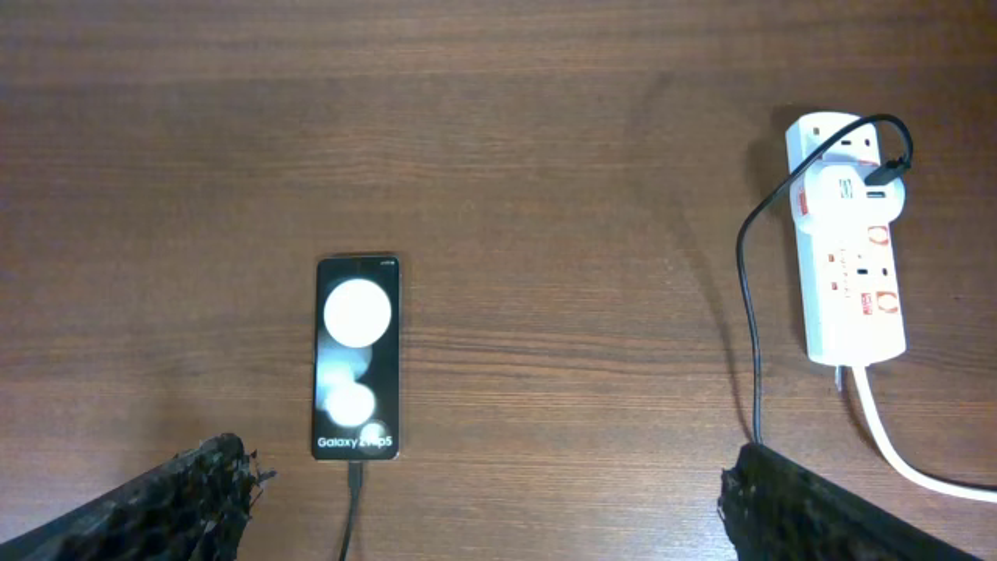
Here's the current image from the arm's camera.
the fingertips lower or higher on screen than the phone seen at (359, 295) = lower
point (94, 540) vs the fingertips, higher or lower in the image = lower
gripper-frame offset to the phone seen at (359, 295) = left: 11.6 cm, down: 11.8 cm, forward: 30.9 cm
